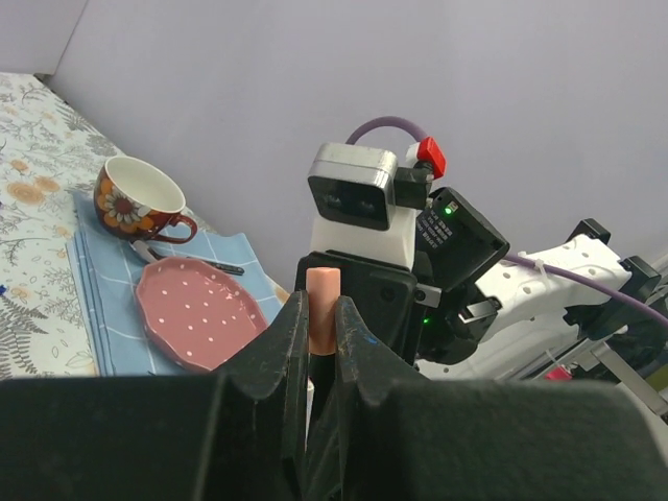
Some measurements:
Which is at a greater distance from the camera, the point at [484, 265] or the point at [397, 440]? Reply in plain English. That would be the point at [484, 265].
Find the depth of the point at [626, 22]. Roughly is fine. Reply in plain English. Its depth is about 59 centimetres.
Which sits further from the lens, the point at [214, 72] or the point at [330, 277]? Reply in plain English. My answer is the point at [214, 72].
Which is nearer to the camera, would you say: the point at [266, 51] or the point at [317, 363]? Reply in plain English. The point at [317, 363] sits closer.
